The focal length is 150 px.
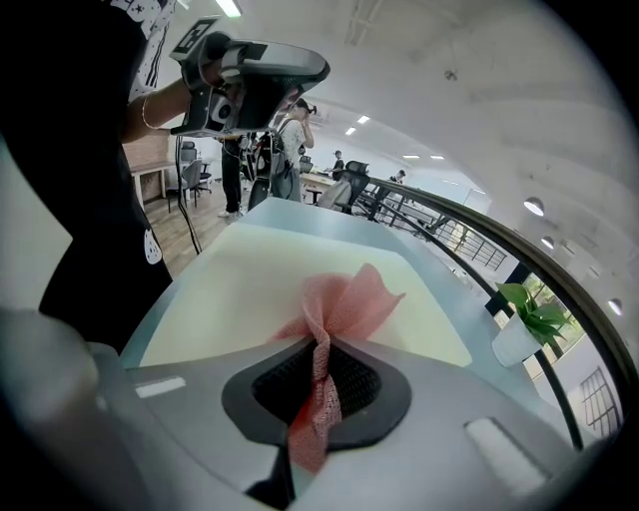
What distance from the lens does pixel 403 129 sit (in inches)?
90.08

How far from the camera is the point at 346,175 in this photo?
1798 mm

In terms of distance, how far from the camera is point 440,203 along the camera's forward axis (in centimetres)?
67.7

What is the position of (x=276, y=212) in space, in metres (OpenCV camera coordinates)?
(-0.151, -0.165, 0.509)

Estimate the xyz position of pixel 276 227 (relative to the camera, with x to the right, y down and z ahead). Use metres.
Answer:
(-0.120, -0.089, 0.410)

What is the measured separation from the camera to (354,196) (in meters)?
1.719

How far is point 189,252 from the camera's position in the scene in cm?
130.2

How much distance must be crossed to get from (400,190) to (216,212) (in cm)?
262.5

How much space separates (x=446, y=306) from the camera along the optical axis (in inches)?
11.56

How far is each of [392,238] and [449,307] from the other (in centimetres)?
39.4

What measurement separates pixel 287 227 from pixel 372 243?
294mm

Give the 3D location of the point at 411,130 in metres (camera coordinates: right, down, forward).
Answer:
(1.924, -2.668, 2.264)

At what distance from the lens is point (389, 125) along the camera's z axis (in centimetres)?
229.0

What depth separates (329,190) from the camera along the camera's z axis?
1714 millimetres

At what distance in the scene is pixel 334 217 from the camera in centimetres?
63.9
